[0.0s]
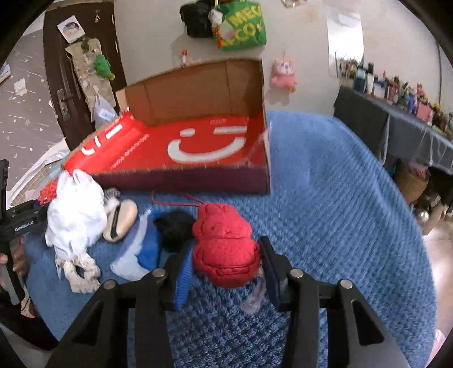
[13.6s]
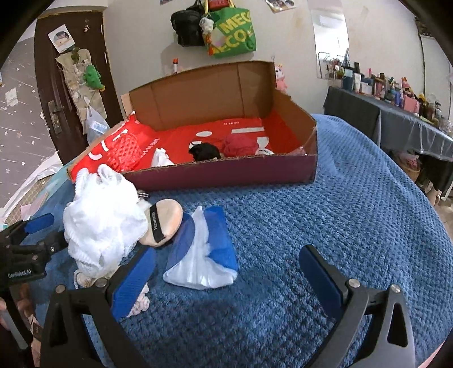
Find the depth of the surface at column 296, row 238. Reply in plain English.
From where the picture was taken, the surface at column 296, row 238 is about 13.3 centimetres away.
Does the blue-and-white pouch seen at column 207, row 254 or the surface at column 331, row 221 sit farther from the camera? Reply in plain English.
Of the blue-and-white pouch seen at column 207, row 254 and the surface at column 331, row 221, the more remote from the camera is the surface at column 331, row 221.
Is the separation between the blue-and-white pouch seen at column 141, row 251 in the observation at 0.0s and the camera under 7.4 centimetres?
no
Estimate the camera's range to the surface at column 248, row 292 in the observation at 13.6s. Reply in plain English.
Looking through the camera, the surface at column 248, row 292 in the observation at 13.6s is about 10.5 centimetres away.
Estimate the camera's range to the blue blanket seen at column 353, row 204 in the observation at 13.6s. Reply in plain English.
Relative to the camera, the blue blanket seen at column 353, row 204 in the observation at 13.6s sits at a depth of 14.5 centimetres.
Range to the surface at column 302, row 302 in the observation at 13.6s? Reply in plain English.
The surface at column 302, row 302 in the observation at 13.6s appears at a camera distance of 9.1 centimetres.
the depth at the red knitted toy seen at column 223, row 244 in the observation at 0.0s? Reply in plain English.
Seen from the camera, the red knitted toy seen at column 223, row 244 in the observation at 0.0s lies at a depth of 10.1 centimetres.
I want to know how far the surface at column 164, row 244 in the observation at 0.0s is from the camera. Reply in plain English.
The camera is separated from the surface at column 164, row 244 in the observation at 0.0s by 12.8 centimetres.
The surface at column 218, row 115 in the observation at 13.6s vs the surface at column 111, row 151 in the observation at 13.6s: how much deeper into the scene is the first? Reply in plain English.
The camera's distance to the surface at column 218, row 115 in the observation at 13.6s is greater than its distance to the surface at column 111, row 151 in the observation at 13.6s by 15.0 centimetres.
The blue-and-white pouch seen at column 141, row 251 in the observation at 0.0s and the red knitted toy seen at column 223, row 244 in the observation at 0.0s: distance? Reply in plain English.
Measured in 3D, the distance from the blue-and-white pouch seen at column 141, row 251 in the observation at 0.0s to the red knitted toy seen at column 223, row 244 in the observation at 0.0s is 7.4 centimetres.
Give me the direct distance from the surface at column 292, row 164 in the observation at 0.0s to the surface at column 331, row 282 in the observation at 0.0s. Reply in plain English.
The surface at column 292, row 164 in the observation at 0.0s and the surface at column 331, row 282 in the observation at 0.0s sit about 15.6 centimetres from each other.
